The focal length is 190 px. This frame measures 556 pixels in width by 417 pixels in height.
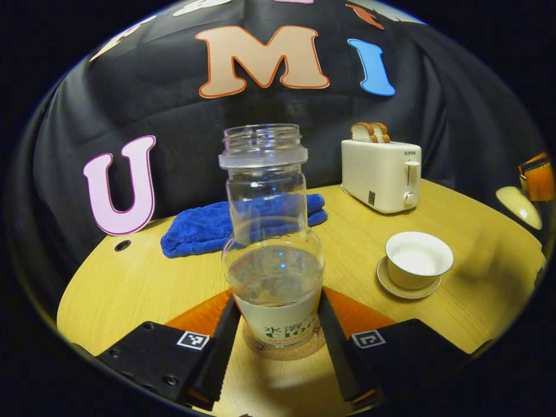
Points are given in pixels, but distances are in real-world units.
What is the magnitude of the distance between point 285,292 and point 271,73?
494mm

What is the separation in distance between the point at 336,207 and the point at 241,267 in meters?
0.352

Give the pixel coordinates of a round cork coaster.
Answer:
(284, 352)

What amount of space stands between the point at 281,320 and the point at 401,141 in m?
0.670

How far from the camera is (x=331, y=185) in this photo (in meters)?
0.551

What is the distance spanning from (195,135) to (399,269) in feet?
1.599

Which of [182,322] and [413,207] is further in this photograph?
[413,207]

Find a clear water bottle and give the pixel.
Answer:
(274, 255)

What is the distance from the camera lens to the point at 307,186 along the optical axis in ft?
1.743

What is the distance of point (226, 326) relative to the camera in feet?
0.280

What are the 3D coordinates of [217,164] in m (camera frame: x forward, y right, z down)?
(0.441, -0.154, -0.128)

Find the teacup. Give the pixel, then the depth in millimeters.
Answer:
(419,263), 153 millimeters

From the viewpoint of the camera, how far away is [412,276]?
0.129 metres

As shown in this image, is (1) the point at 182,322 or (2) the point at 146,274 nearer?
(1) the point at 182,322

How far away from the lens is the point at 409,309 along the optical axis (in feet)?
0.423

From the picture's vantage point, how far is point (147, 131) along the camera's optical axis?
0.351 m

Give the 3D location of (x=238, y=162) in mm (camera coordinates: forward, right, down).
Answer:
(76, -17, -22)

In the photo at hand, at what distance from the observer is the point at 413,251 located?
170mm

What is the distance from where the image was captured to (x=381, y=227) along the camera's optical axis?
0.963ft

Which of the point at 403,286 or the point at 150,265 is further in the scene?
the point at 150,265
